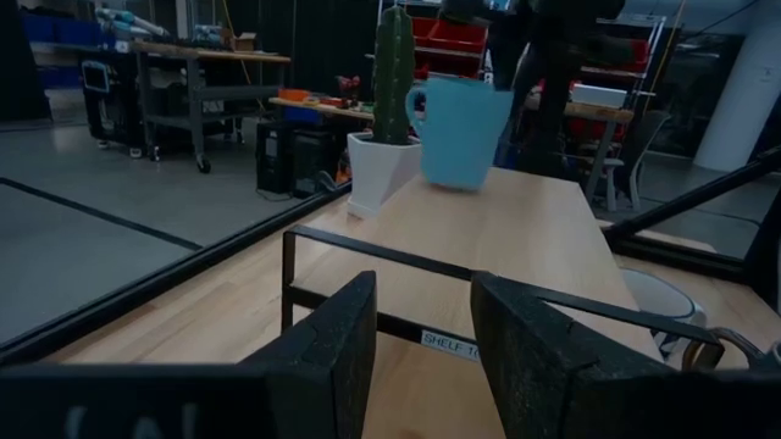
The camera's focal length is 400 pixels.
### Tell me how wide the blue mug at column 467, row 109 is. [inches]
4 inches

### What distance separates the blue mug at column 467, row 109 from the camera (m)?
0.38 metres

